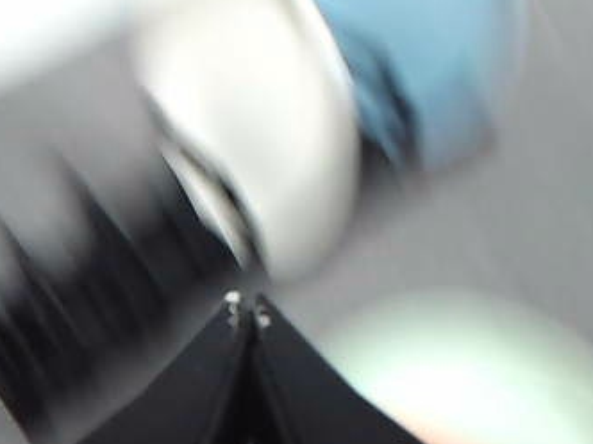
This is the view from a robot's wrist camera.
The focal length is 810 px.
Query: Tell me the distance from the viewpoint to the surface at (572, 113). In m, please. Roughly is fine.
Result: Its depth is about 0.68 metres.
Query: Give the depth of the plate at (502, 398) relative to the camera. In m, please. Roughly is fine.
Result: Roughly 0.50 metres.
Query: From where the camera is, is the surface at (279, 402) the more distant one compared to the surface at (106, 412)?
Result: No.
Query: So how far away from us is the surface at (311, 286) in this picture (m)? Roughly is fine.
Result: It's roughly 0.58 metres from the lens.
